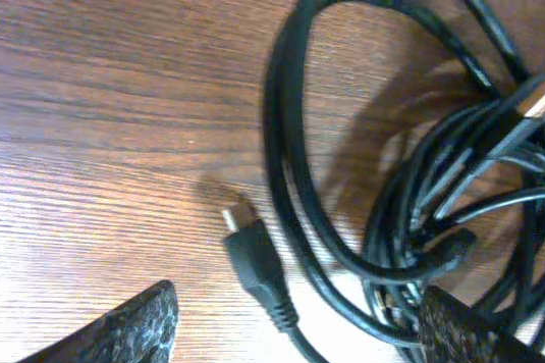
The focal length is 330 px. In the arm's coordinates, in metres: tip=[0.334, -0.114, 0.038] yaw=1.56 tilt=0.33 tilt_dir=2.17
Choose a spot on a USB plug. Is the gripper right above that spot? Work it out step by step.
USB plug: at (246, 237)
Going straight down, the gripper lands at: (275, 239)
Gap right in the image ≈ -0.012 m
Gap up in the image ≈ 0.003 m
Image right, in the arm's axes = (cos(yaw), sin(yaw)) = (cos(1.56), sin(1.56)) = (0.011, 1.000)
Image up, in the arm's axes = (-sin(yaw), cos(yaw)) = (-1.000, 0.011)
Move = gap right * image right + gap up * image up = -0.012 * (0.011, 1.000) + 0.003 * (-1.000, 0.011) = (-0.003, -0.012) m
Goal = tip + move = (0.334, -0.114) + (-0.003, -0.012) = (0.331, -0.126) m
Distance to move = sqrt((-0.003)^2 + (-0.012)^2) = 0.012 m
Lined up (within 0.02 m)? 0.012 < 0.02, so yes
